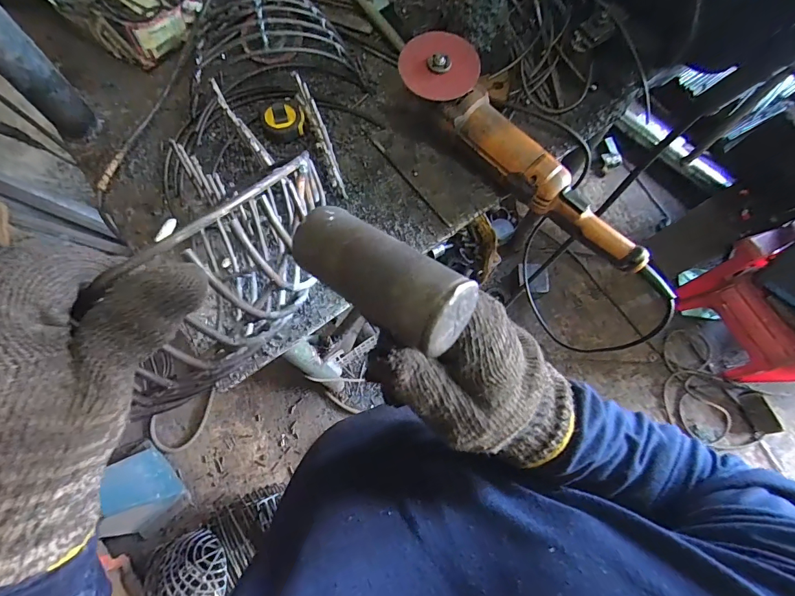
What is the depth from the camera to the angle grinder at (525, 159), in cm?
50.2
